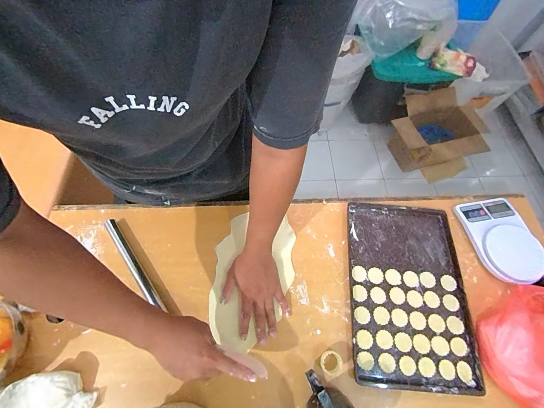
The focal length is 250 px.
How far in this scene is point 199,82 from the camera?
0.23 meters

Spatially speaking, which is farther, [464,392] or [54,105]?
[464,392]

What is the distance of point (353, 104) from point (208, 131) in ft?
5.18

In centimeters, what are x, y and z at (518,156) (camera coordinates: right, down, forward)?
(169.9, -32.7, 171.0)

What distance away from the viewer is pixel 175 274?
539 mm

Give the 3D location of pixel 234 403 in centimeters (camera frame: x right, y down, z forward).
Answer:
(-7.0, 36.8, 45.2)

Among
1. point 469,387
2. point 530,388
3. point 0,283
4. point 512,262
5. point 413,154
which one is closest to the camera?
point 0,283

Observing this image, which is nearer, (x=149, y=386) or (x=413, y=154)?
(x=149, y=386)

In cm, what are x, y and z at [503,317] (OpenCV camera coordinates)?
(43.6, 21.5, 46.6)

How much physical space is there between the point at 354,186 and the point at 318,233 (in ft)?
4.04

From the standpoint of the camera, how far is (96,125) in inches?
9.05

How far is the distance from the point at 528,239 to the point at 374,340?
452mm

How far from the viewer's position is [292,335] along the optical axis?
0.50 meters

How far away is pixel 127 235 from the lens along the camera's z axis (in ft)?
1.87

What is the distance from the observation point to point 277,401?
457 mm

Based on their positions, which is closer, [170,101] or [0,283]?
[170,101]

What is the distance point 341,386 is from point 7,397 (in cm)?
55.9

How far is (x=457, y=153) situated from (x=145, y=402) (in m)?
1.63

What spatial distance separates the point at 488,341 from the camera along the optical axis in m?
0.48

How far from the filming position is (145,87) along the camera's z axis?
212 mm

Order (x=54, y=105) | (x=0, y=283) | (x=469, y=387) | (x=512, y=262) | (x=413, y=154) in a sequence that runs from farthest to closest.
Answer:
(x=413, y=154)
(x=512, y=262)
(x=469, y=387)
(x=0, y=283)
(x=54, y=105)

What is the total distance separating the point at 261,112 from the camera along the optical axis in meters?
0.32

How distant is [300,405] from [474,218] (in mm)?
576
